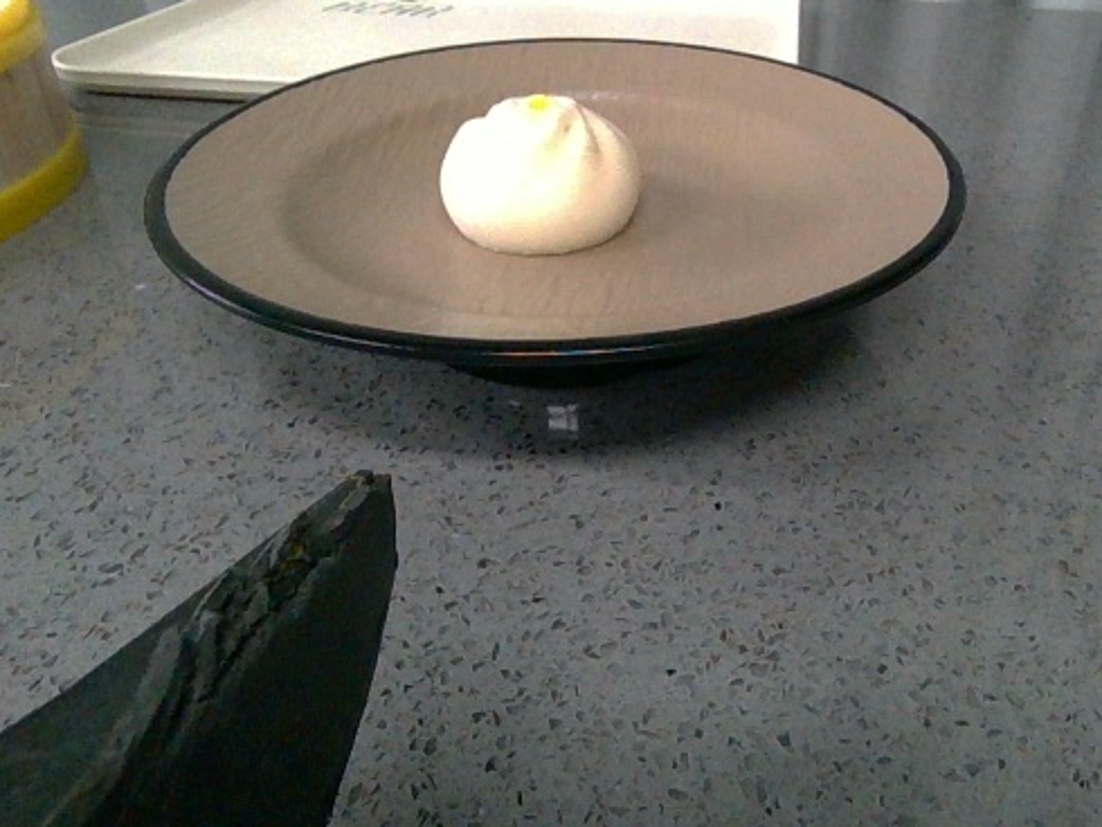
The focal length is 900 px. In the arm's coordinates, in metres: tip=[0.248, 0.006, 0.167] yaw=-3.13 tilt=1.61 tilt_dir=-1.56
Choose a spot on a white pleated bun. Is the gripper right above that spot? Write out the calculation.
White pleated bun: pixel (543, 178)
Going straight down, the gripper lands: below the image
Gap right in the image ≈ -0.042 m
Gap up in the image ≈ 0.153 m
Image right, in the arm's axes = (cos(yaw), sin(yaw)) = (cos(-3.13), sin(-3.13)) = (-1.000, -0.012)
Image up, in the arm's axes = (-sin(yaw), cos(yaw)) = (0.012, -1.000)
Move = gap right * image right + gap up * image up = -0.042 * (-1.000, -0.012) + 0.153 * (0.012, -1.000) = (0.044, -0.152) m
Goal = tip + move = (0.248, 0.006) + (0.044, -0.152) = (0.292, -0.146) m
Distance to move = sqrt(0.044^2 + (-0.152)^2) = 0.158 m
Lined up (within 0.02 m)? 0.158 >= 0.02, so no
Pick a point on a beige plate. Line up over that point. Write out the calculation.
Beige plate: pixel (779, 178)
Going straight down, the gripper lands: below the image
Gap right in the image ≈ 0.028 m
Gap up in the image ≈ 0.202 m
Image right, in the arm's axes = (cos(yaw), sin(yaw)) = (cos(-3.13), sin(-3.13)) = (-1.000, -0.012)
Image up, in the arm's axes = (-sin(yaw), cos(yaw)) = (0.012, -1.000)
Move = gap right * image right + gap up * image up = 0.028 * (-1.000, -0.012) + 0.202 * (0.012, -1.000) = (-0.026, -0.202) m
Goal = tip + move = (0.248, 0.006) + (-0.026, -0.202) = (0.222, -0.196) m
Distance to move = sqrt((-0.026)^2 + (-0.202)^2) = 0.204 m
Lined up already (within 0.02 m)? 0.204 >= 0.02, so no
